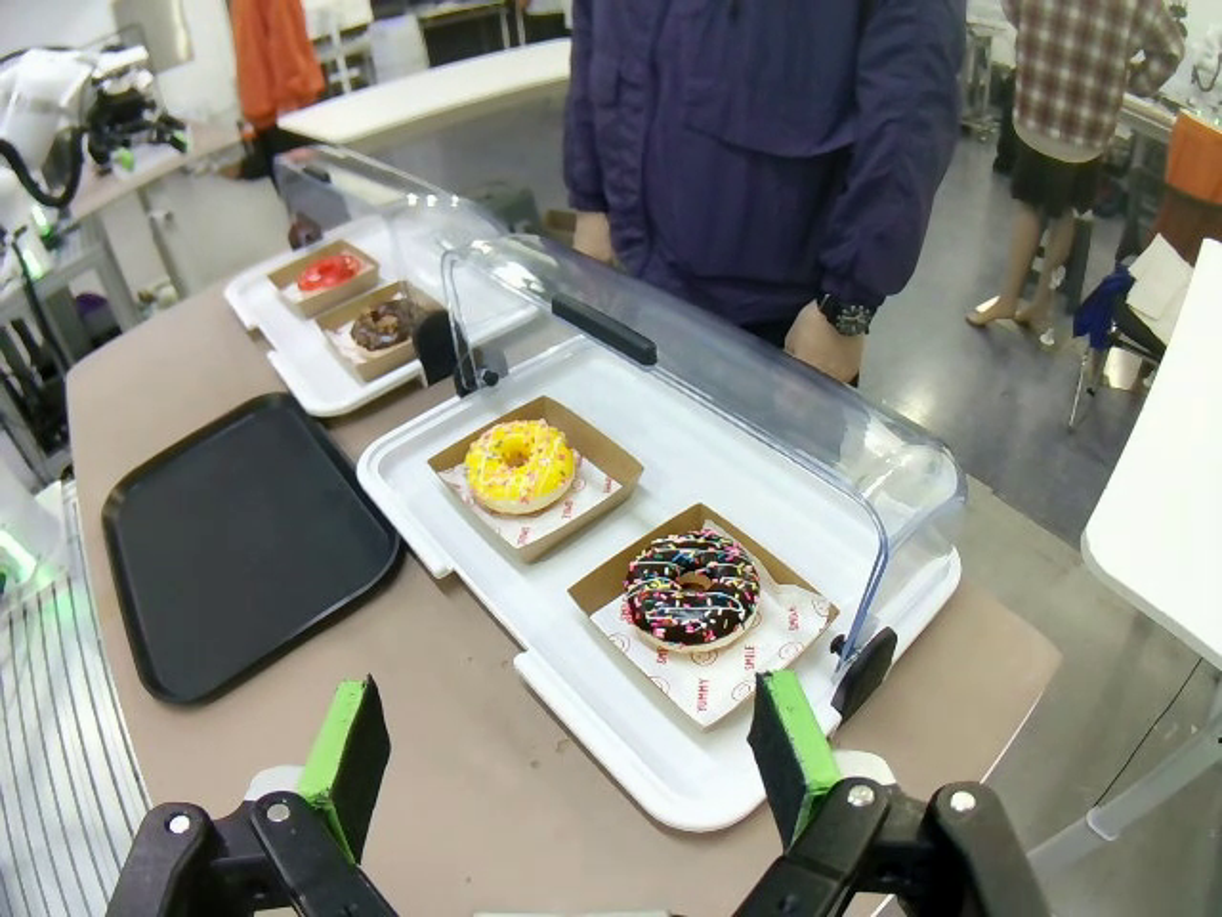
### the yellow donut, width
Close to 9.0 cm.

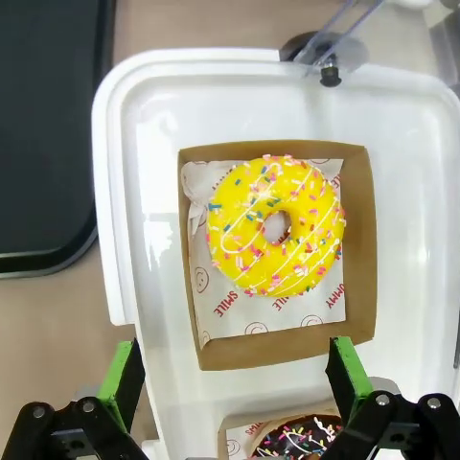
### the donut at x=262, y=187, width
Close to 8.7 cm.

